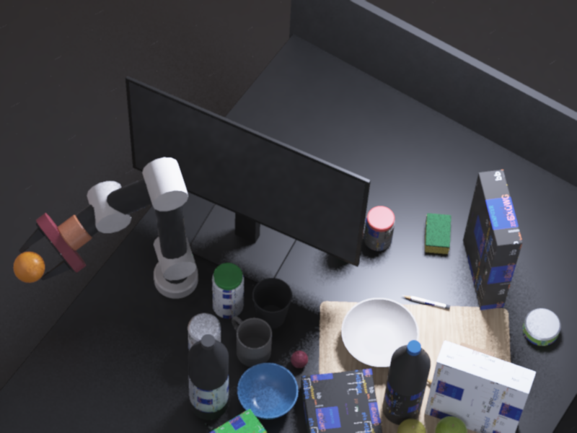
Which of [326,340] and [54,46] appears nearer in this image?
[326,340]

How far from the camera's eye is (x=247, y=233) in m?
4.097

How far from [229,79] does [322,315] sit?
1.391 meters

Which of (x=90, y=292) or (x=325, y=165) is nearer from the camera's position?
(x=325, y=165)

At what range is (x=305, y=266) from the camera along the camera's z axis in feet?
13.459

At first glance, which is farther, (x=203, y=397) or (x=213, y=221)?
(x=213, y=221)

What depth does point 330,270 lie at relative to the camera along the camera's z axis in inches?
161.39

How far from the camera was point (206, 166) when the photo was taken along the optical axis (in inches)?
153.93

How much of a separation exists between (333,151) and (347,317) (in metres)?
0.490

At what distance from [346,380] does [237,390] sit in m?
0.248

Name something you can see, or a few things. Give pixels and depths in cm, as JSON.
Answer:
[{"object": "bottle", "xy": [406, 382], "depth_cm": 370.9}, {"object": "ball", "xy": [299, 359], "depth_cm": 393.3}]

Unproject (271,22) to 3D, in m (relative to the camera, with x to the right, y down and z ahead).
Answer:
(-0.053, -0.606, 5.356)

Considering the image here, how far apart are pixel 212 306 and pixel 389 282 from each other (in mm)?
426

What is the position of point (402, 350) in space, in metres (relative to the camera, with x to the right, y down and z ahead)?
(0.246, 0.287, 3.690)

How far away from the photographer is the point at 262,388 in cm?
392.9

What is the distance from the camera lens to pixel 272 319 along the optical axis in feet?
12.971

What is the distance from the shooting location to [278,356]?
3978 mm

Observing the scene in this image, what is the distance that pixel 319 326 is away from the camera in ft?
13.191
